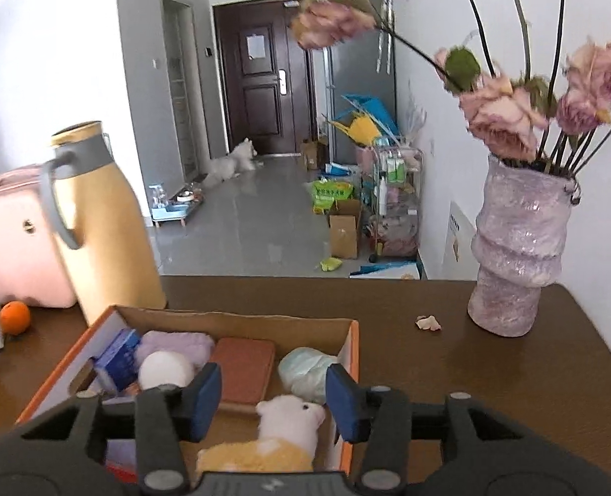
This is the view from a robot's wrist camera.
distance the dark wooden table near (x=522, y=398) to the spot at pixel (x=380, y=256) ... 182 cm
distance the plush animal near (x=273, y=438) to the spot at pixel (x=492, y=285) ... 35 cm
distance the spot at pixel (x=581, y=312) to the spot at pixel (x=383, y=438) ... 63 cm
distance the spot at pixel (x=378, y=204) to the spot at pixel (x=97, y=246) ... 178 cm
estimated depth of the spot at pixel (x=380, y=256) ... 217 cm
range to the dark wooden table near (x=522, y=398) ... 37 cm
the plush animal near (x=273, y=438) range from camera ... 29 cm
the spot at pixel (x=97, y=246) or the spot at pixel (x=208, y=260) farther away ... the spot at pixel (x=208, y=260)
